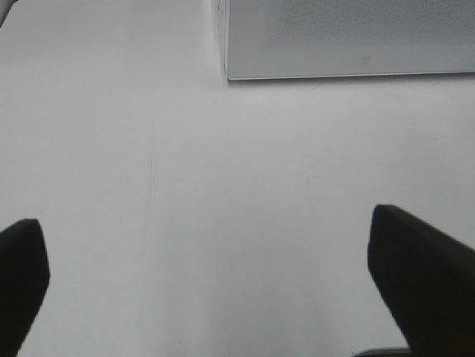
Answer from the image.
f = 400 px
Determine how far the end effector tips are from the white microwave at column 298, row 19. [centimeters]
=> 40.1 cm.
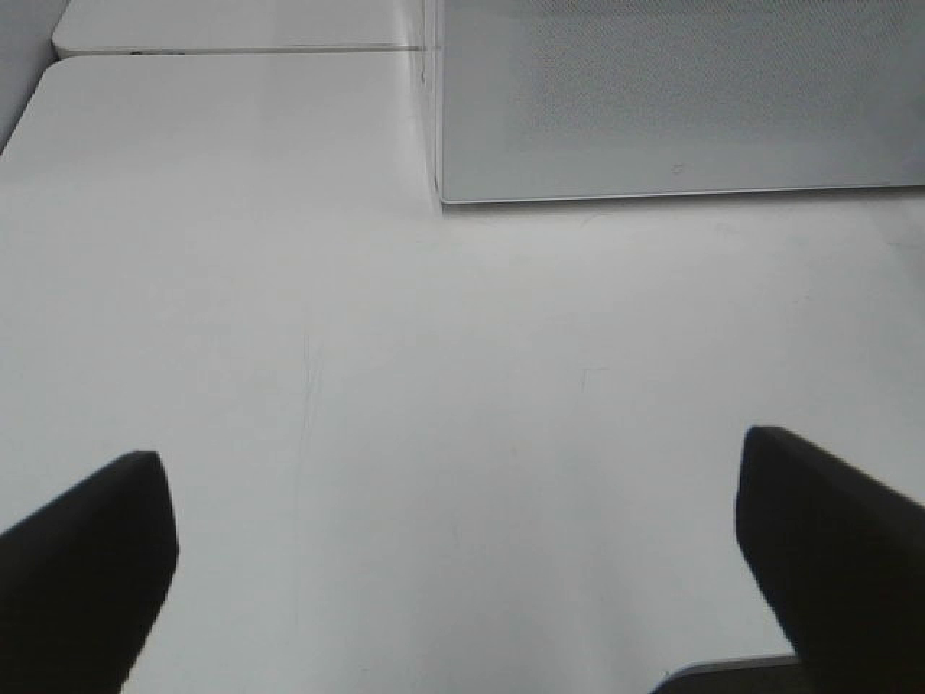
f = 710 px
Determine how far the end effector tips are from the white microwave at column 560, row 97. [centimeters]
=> 40.0 cm.
